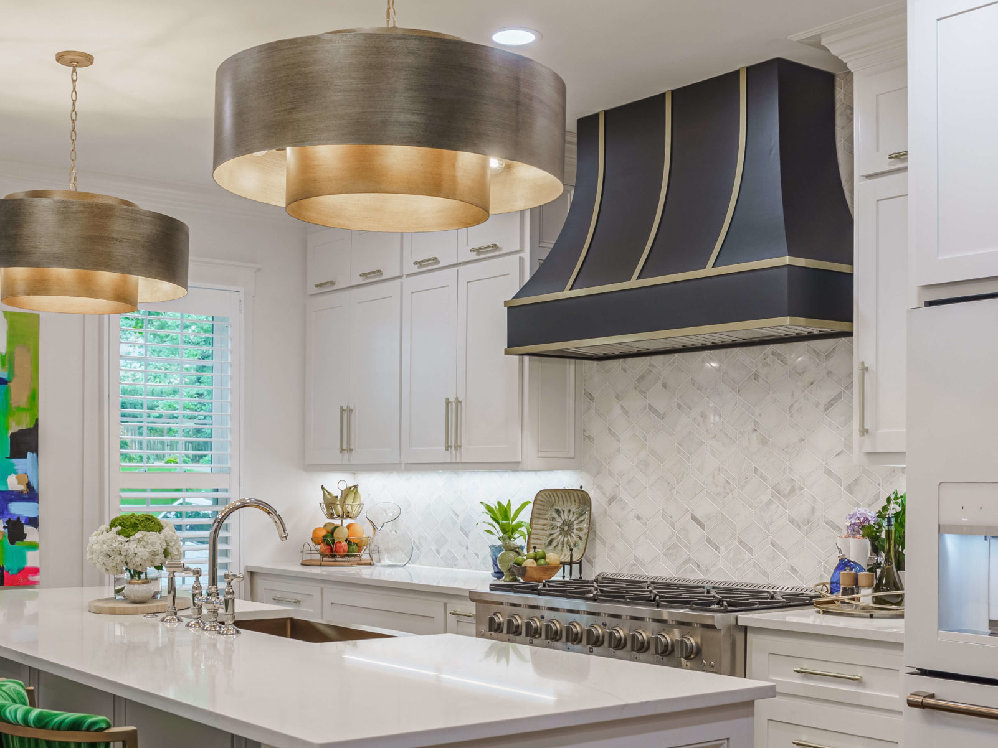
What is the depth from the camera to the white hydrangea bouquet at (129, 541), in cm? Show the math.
Edge pixels: (88, 545), (181, 545)
Real size across the line of sight ≈ 29.7 cm
Size in pixels = 181 - 88 = 93 px
Focal length ≈ 1180 px
Depth = focal length * real size / size in pixels = 1180 * 29.7 / 93 = 376.8 cm
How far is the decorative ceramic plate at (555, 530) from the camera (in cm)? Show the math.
Edge pixels: (563, 488), (563, 563)
Real size across the line of sight ≈ 32.7 cm
Size in pixels = 563 - 488 = 75 px
Depth = focal length * real size / size in pixels = 1180 * 32.7 / 75 = 514.5 cm
